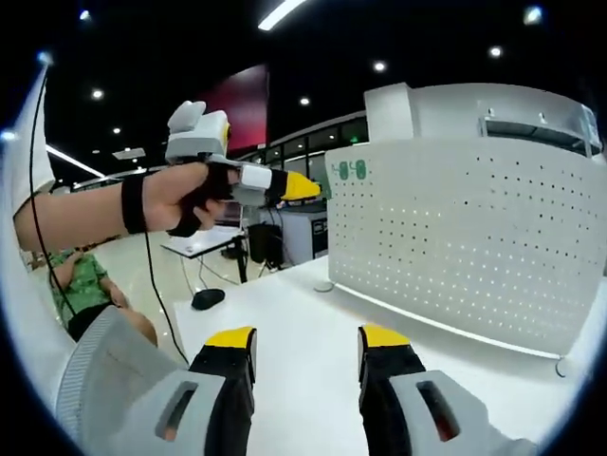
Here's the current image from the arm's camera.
Input: Which is at less depth: the spot at pixel column 344, row 281 or the mounting plate at column 465, row 246?
Output: The mounting plate at column 465, row 246 is closer to the camera.
Input: The white table at column 304, row 304 or the spot at pixel column 291, row 288, farther from camera?
Output: It would be the spot at pixel column 291, row 288.
Input: Is it the spot at pixel column 442, row 213 or the spot at pixel column 149, row 294 that's closer to the camera?
Output: It's the spot at pixel column 442, row 213.
Input: Tell which is farther away: the spot at pixel column 234, row 142 or the spot at pixel column 230, row 251.
Output: The spot at pixel column 230, row 251, by depth.
Input: What distance separates the spot at pixel column 242, row 370 from the camera in inches?
Output: I'd say 2.5 inches.
Input: Find the real distance, not the image one, between the white table at column 304, row 304 and the mounting plate at column 465, row 246. Measure in inches.
Output: Close to 15.0 inches.
Input: What's the 3D distance the spot at pixel column 242, row 370 to the spot at pixel column 442, row 213 in inches?
Output: I'd say 14.6 inches.
